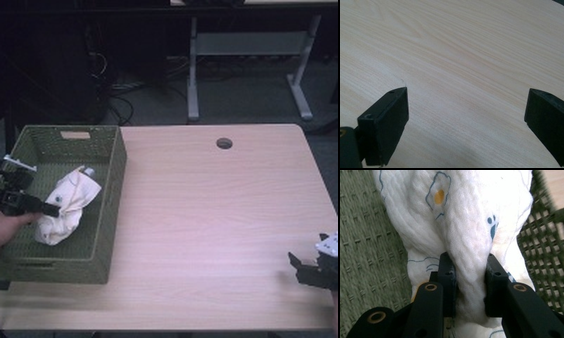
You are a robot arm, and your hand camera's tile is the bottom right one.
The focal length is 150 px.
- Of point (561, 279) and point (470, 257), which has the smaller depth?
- Point (470, 257).
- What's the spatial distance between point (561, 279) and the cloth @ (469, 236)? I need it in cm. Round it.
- It's about 16 cm.
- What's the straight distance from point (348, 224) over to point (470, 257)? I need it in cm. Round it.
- Approximately 14 cm.
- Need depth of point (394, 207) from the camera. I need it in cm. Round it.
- I'd estimate 10 cm.
